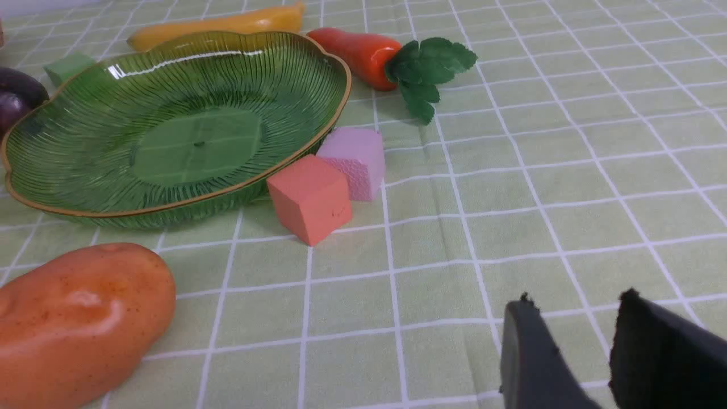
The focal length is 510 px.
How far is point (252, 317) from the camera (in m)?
0.278
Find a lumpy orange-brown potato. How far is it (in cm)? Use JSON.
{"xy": [87, 308], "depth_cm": 22.6}
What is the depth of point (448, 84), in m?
0.437
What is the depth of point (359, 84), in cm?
45.5
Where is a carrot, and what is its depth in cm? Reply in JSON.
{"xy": [415, 66], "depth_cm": 39.7}
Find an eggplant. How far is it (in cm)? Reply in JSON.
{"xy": [24, 94], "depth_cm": 40.9}
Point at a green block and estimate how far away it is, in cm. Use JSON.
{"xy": [69, 66], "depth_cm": 46.9}
